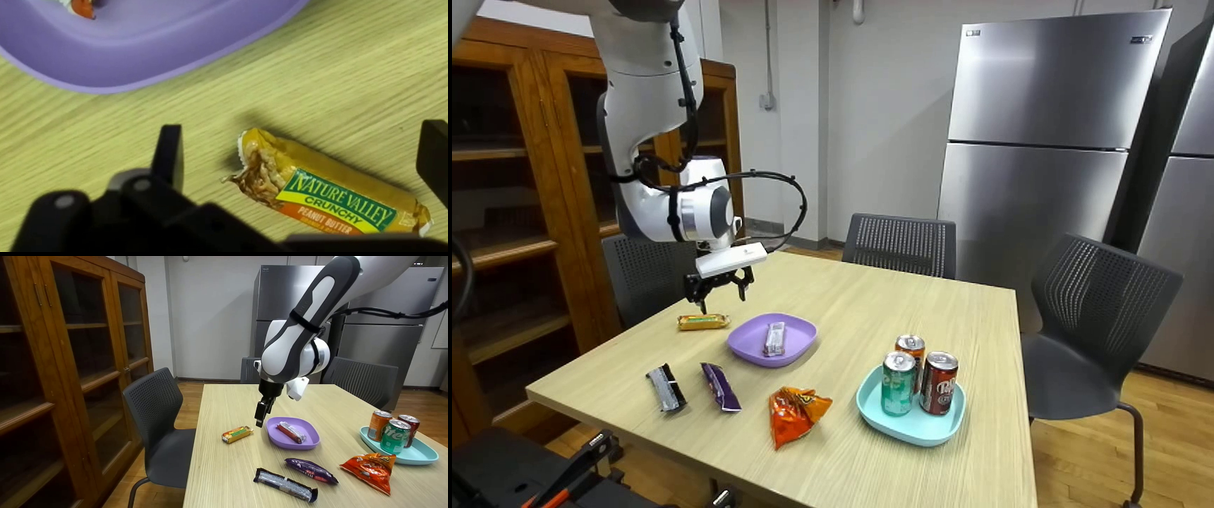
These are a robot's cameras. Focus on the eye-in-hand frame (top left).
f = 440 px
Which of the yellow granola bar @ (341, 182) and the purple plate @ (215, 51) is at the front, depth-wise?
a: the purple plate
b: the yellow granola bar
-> a
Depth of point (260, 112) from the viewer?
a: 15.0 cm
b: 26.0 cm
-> b
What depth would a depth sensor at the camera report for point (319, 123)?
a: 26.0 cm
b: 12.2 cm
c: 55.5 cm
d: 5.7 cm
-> a
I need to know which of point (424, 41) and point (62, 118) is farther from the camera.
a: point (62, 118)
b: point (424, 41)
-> a
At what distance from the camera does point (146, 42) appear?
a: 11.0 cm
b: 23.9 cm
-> b
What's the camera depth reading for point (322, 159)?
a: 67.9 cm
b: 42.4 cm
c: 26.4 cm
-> c
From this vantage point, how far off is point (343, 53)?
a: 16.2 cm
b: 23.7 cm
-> b
